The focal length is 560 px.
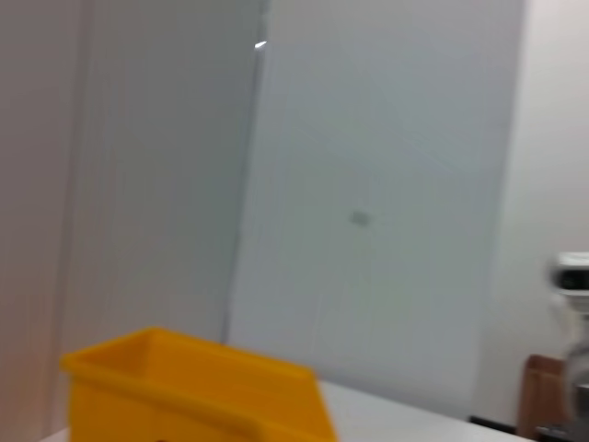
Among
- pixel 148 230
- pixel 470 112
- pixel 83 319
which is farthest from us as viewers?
pixel 470 112

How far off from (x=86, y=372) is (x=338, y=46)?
63.3 centimetres

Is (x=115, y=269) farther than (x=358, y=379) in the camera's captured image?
No

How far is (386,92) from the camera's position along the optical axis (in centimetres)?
86.6

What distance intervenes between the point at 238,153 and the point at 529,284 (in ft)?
6.19

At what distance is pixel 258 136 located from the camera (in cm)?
92.3

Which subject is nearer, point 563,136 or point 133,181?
point 133,181

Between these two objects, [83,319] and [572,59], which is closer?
[83,319]

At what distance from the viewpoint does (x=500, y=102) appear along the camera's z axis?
0.82 meters

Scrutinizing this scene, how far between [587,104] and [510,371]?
1158 millimetres

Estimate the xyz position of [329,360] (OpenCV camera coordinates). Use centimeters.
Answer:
(6.4, 21.7, 89.2)

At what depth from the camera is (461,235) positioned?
0.84 meters

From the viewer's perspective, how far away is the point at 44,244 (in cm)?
54.6

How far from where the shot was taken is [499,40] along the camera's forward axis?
82.3cm

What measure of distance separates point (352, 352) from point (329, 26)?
0.51 meters

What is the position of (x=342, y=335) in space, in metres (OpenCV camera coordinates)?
(0.086, 0.177, 0.886)

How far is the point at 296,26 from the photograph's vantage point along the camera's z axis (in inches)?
35.55

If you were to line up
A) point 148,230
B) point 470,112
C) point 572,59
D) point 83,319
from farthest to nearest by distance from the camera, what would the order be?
point 572,59
point 470,112
point 148,230
point 83,319

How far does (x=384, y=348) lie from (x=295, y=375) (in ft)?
1.19

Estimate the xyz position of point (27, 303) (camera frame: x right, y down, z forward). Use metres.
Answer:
(-0.247, 0.075, 0.536)

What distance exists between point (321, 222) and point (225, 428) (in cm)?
51.0

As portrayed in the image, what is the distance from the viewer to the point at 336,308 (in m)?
0.89

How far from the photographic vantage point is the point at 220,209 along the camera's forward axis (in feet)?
2.94
